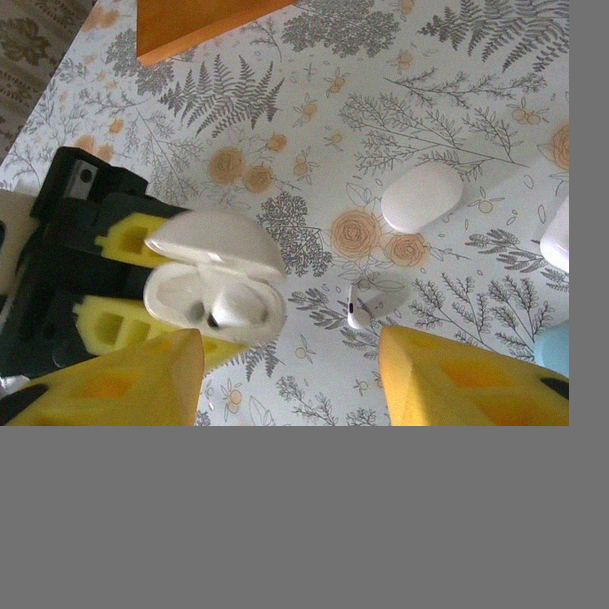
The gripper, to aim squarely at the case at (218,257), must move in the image up.
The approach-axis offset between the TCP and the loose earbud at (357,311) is 13 cm.
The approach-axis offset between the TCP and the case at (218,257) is 2 cm.
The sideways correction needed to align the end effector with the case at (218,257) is 2 cm to the left.
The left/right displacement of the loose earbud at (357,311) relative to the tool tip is 5 cm to the right.
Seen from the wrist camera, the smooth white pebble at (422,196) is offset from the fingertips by 10 cm to the right.
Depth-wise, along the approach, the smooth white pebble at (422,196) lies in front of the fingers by 16 cm.
